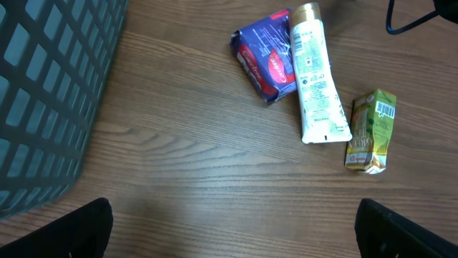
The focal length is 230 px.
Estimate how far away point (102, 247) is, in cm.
8.9
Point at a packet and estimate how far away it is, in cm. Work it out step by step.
Pixel: (374, 110)
Endpoints: (364, 171), (377, 90)
Apparent size = √((377 − 364)² + (171 − 90)²) = 82 px
True size ≈ 13.7 cm
Distance from the camera = focal length × true size ÷ apparent size = 230 × 13.7 ÷ 82 = 38.4 cm
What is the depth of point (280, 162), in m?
0.385
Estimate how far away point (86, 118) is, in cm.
28.6
